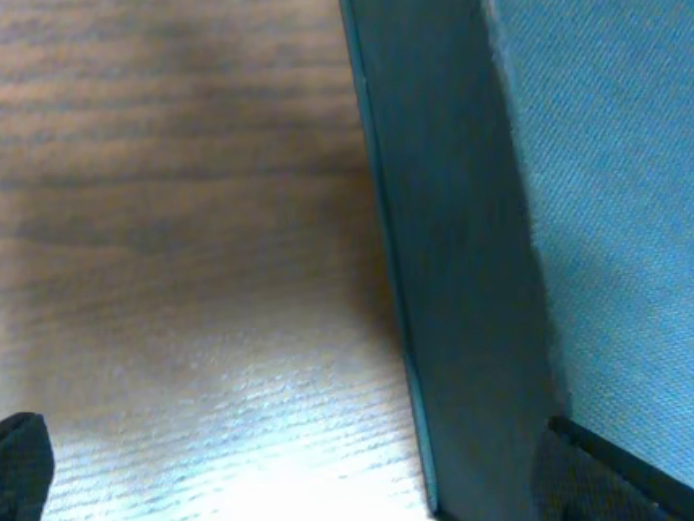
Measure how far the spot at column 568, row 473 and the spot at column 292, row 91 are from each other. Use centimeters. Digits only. 13.5
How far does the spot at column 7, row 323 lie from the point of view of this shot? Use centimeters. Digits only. 14.3
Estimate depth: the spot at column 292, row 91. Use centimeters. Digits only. 17.4
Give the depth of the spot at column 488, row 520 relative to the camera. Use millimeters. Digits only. 142
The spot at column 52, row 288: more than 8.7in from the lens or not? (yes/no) No
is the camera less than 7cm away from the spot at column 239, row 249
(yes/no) No
